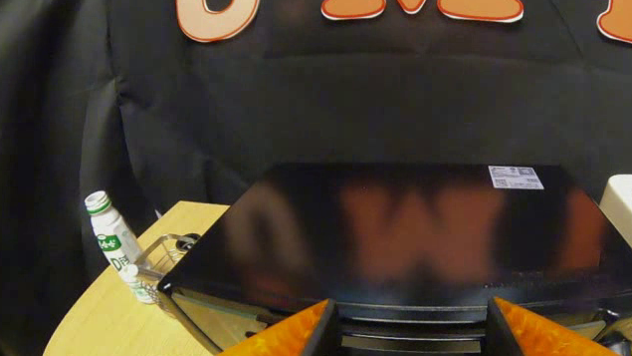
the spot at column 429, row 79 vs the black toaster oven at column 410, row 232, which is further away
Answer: The spot at column 429, row 79
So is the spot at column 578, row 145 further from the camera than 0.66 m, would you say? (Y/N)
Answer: N
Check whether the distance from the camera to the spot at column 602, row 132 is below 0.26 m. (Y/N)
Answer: N
